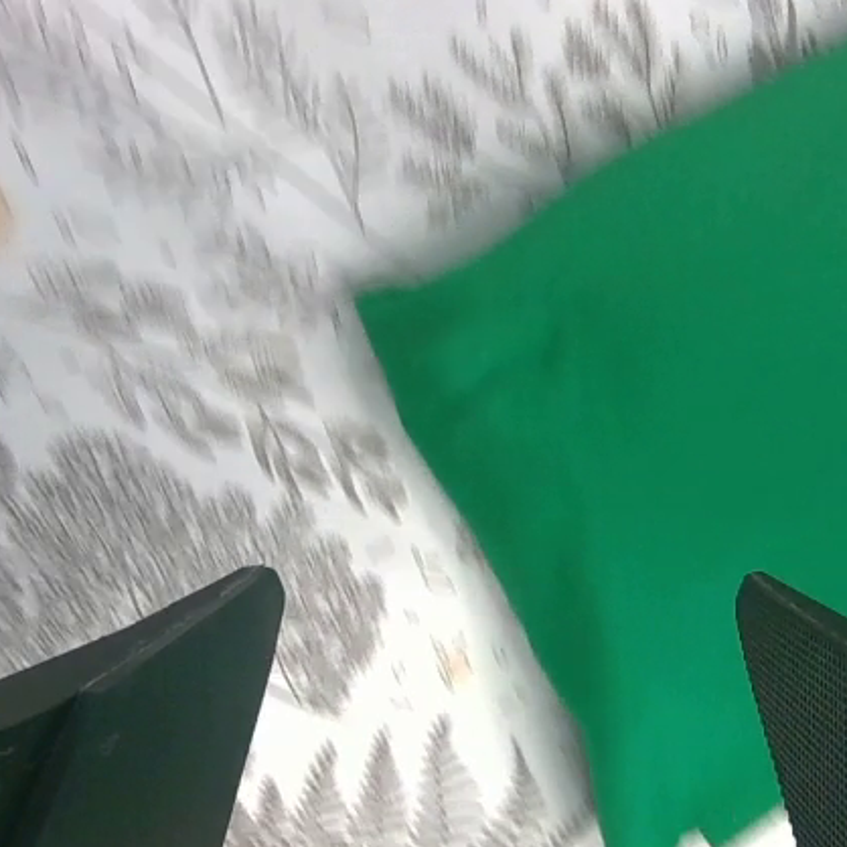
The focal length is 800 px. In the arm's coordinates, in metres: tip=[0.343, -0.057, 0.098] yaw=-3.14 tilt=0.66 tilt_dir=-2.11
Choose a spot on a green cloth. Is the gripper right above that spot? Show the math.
Green cloth: at (752, 353)
Where the gripper would land: (392, 467)
Gap right in the picture ~ 0.105 m
Gap up in the picture ~ 0.030 m
Picture right, in the arm's axes = (cos(yaw), sin(yaw)) = (cos(-3.14), sin(-3.14)) = (-1.000, -0.002)
Picture up, in the arm's axes = (-sin(yaw), cos(yaw)) = (0.002, -1.000)
Move = gap right * picture right + gap up * picture up = 0.105 * (-1.000, -0.002) + 0.030 * (0.002, -1.000) = (-0.105, -0.030) m
Target = tip + move = (0.343, -0.057) + (-0.105, -0.030) = (0.238, -0.087) m
Distance to move = sqrt((-0.105)**2 + (-0.030)**2) = 0.109 m
Lined up (within 0.02 m)? 0.109 >= 0.02, so no
